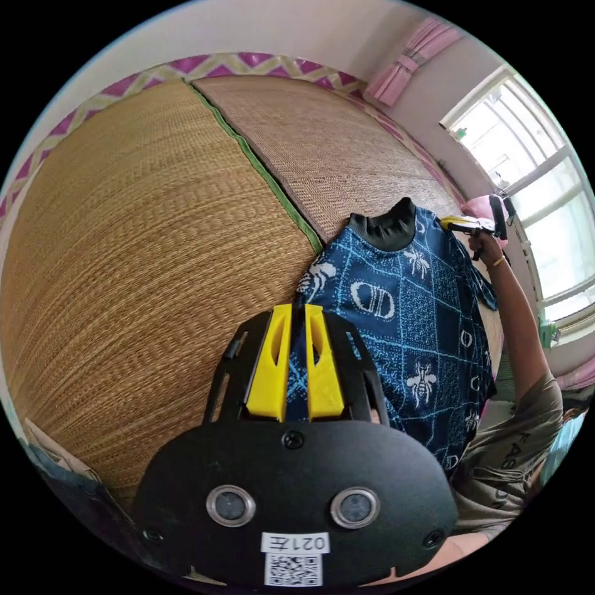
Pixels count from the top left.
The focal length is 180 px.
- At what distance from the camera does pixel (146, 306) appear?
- around 14.6 centimeters
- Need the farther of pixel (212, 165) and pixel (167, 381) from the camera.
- pixel (212, 165)
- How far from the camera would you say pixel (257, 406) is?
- around 6.0 centimeters
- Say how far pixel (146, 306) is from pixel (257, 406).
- around 17.3 centimeters
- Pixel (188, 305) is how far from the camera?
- around 16.1 centimeters
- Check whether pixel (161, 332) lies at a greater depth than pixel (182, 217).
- no
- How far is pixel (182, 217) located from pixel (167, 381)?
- around 19.1 centimeters
